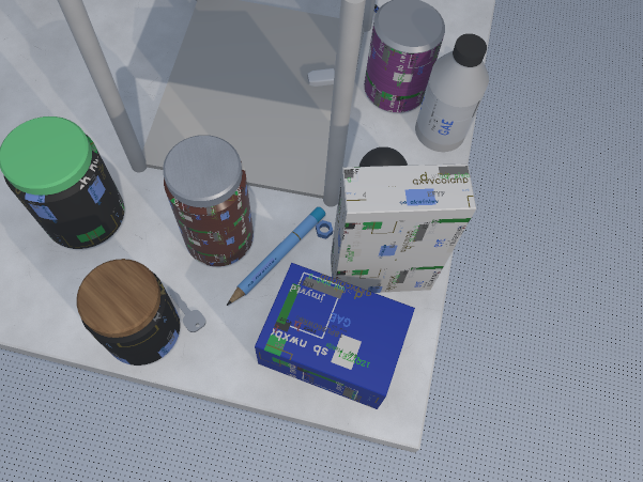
From where the picture was taken, the can at column 402, row 53 is about 24.7 inches away.
Seen from the camera, the jar at column 62, row 182 lies at a depth of 20.9 inches.
Relative to the camera, the key at column 189, row 315 sits at a depth of 24.1 inches.
When the spot at pixel column 245, row 156 and the spot at pixel column 470, row 295 are compared by camera distance, the farther is the spot at pixel column 470, row 295.
Measured from the camera, the spot at pixel column 459, row 254 is 52.3 inches away.
The picture puts the spot at pixel column 352, row 16 at a depth of 16.4 inches.
The spot at pixel column 310, row 47 has a depth from the camera of 29.5 inches.
